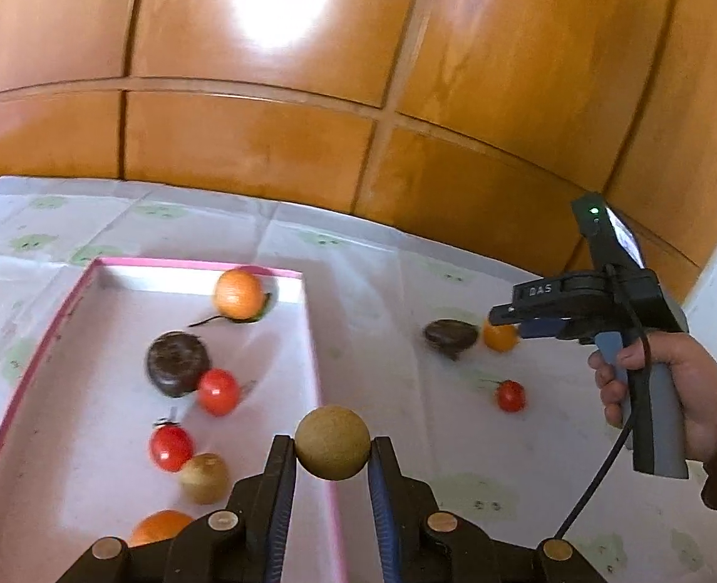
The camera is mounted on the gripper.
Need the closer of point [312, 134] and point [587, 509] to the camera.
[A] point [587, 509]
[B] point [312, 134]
A
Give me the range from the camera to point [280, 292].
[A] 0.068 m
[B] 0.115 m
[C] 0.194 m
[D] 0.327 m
D
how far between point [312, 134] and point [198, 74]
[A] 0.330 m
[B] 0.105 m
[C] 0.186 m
C
